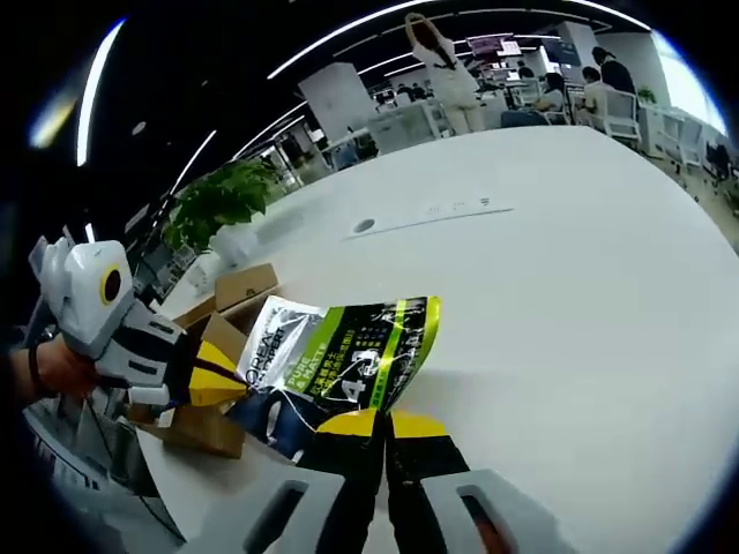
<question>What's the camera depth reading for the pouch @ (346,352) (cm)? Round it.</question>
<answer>The camera is 15 centimetres from the pouch @ (346,352).</answer>
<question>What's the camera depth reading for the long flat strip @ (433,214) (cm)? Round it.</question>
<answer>36 centimetres, roughly.</answer>
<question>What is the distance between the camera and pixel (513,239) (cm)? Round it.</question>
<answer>25 centimetres from the camera.</answer>
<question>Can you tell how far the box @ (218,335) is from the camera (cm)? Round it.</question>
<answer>The depth is 24 centimetres.</answer>
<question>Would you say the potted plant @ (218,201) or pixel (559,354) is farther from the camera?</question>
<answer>The potted plant @ (218,201) lies farther out.</answer>
